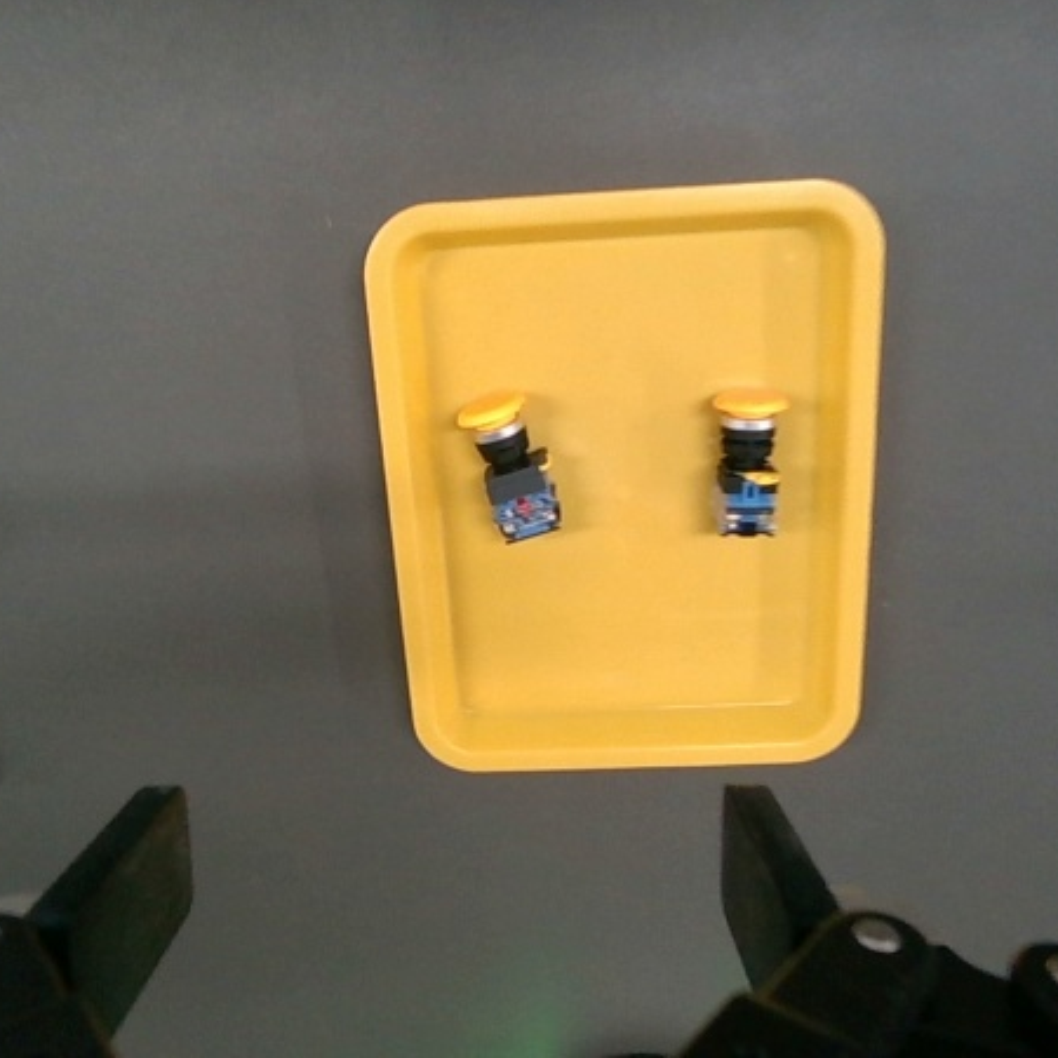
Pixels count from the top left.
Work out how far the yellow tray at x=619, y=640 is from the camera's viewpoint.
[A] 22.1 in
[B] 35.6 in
[A] 22.1 in
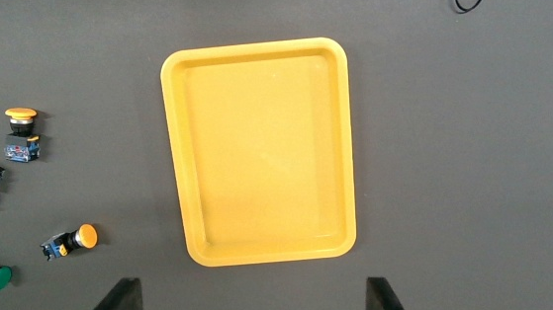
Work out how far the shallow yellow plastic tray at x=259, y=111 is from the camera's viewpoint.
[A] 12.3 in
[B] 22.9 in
[B] 22.9 in
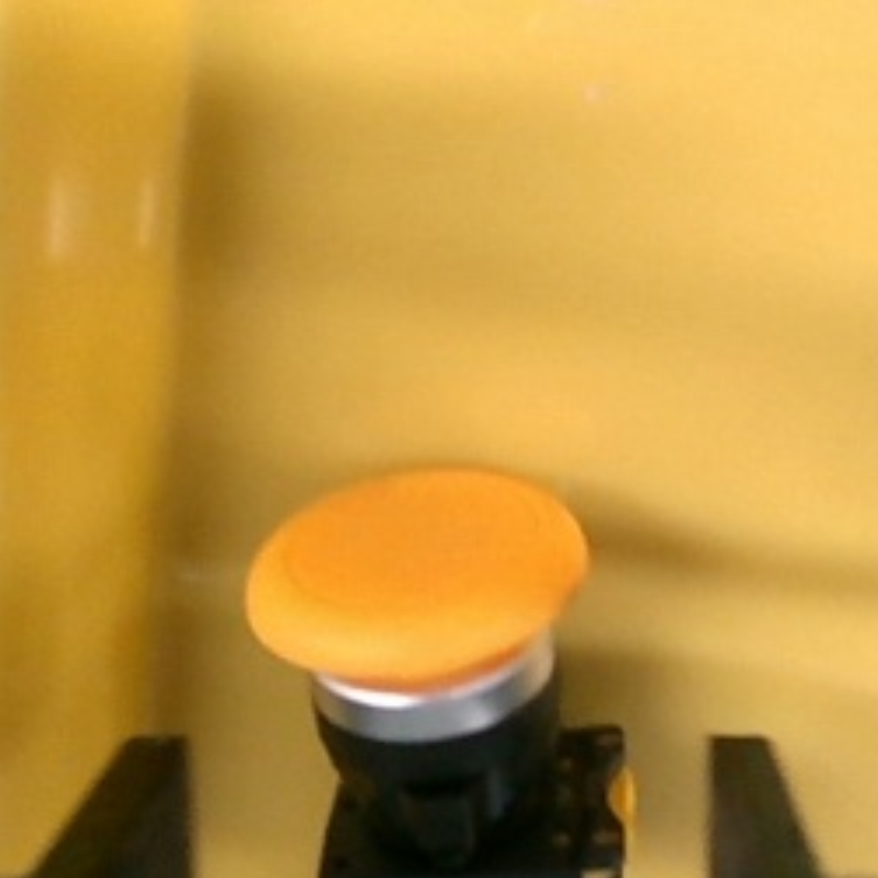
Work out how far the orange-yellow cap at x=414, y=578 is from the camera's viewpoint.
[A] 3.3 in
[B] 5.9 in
[B] 5.9 in
